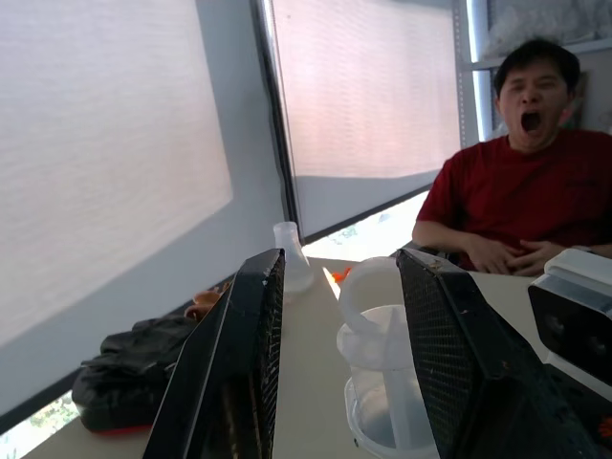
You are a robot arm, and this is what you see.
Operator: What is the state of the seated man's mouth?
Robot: The man's mouth is wide open.
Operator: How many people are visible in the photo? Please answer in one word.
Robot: One
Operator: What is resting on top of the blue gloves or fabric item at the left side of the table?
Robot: The dark item at the left side of the table is black rather than blue, and a brown object lies beside its upper end.
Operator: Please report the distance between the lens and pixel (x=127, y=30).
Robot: The depth is 77.6 centimeters.
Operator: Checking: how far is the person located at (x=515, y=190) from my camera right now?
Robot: Estimated at 101.0 centimeters.
